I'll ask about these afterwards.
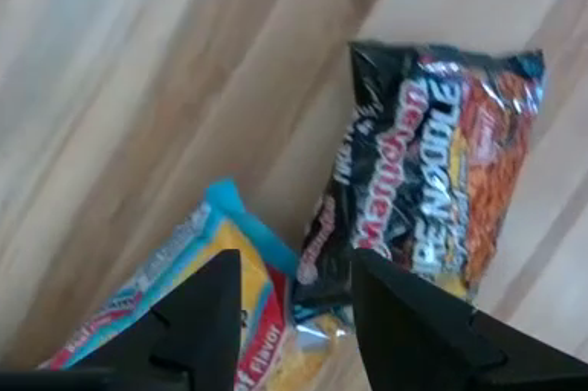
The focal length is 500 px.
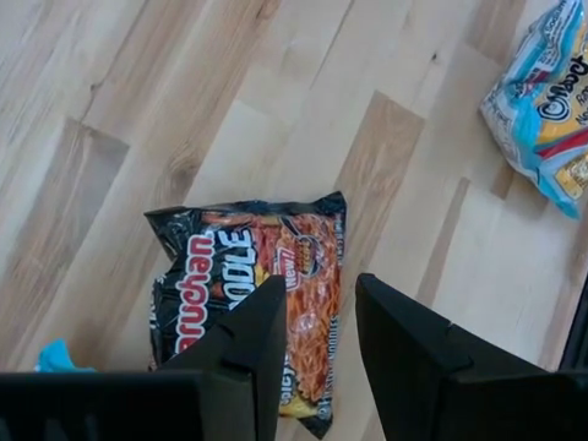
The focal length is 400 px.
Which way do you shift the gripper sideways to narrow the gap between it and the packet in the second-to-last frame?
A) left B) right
B)
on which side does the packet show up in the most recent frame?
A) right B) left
A)
